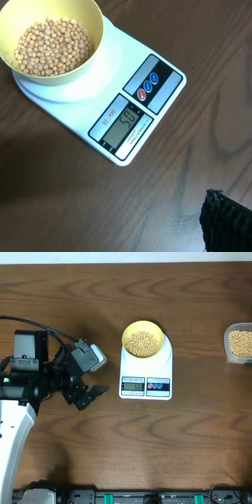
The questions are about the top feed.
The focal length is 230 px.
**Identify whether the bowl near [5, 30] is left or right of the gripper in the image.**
left

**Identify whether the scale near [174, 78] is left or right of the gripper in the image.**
right

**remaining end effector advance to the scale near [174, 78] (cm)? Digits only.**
22.5

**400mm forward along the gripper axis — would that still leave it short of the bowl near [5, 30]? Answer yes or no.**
No

